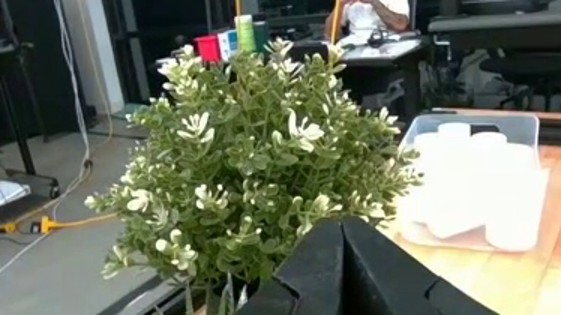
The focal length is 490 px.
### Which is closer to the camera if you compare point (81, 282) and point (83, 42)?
Point (81, 282)

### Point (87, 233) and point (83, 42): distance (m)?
About 2.57 meters

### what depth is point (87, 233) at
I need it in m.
About 2.60 meters

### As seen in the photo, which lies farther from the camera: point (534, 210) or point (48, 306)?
Point (48, 306)

